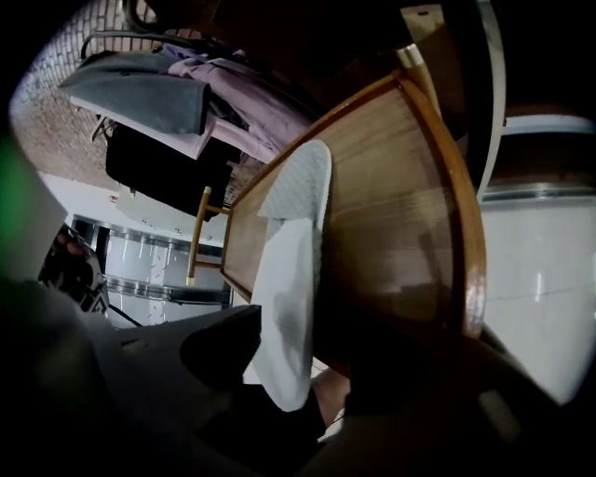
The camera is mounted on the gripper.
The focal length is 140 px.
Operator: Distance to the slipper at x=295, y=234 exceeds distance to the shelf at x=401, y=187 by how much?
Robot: 50 mm.
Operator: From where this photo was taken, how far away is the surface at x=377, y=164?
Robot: 110 mm.
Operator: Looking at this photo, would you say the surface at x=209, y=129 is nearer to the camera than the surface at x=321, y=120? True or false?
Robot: False.
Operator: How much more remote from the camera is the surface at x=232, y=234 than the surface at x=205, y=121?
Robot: 293 mm.
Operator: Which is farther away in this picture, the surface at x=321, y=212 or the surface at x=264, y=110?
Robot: The surface at x=264, y=110.
